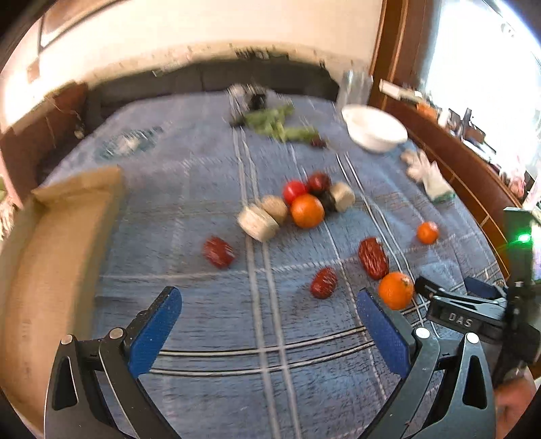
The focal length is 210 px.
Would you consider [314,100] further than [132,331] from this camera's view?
Yes

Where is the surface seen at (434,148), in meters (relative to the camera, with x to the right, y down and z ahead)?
(0.640, -0.306, 0.573)

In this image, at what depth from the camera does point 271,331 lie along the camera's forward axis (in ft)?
0.468

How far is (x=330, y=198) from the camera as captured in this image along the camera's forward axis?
0.738 feet

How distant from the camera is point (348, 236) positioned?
214 millimetres

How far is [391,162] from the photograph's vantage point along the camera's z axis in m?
0.352

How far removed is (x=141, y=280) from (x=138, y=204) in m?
0.107

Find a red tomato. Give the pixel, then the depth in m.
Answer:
(293, 190), 0.219 m

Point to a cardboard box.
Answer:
(50, 253)

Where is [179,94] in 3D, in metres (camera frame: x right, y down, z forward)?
(-0.559, -0.826, 1.009)

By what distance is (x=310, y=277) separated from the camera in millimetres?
179

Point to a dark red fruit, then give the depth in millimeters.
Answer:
(319, 182), 217 millimeters

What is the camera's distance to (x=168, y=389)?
0.330 feet

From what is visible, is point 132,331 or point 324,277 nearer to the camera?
point 132,331

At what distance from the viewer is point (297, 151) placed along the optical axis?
31.5 cm

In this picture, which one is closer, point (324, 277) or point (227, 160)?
point (324, 277)

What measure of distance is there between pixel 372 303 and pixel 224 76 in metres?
1.357

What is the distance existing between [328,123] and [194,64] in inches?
42.61

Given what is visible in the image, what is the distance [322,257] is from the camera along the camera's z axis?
194mm

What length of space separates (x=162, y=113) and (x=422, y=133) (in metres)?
0.945
